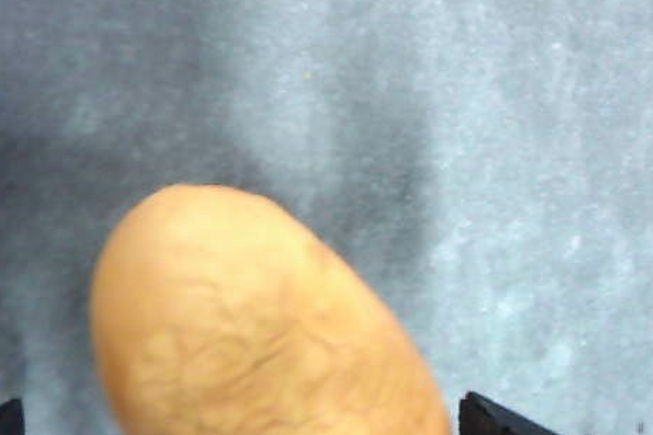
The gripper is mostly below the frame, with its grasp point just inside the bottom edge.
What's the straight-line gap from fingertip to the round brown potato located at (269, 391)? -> 1.0 inches
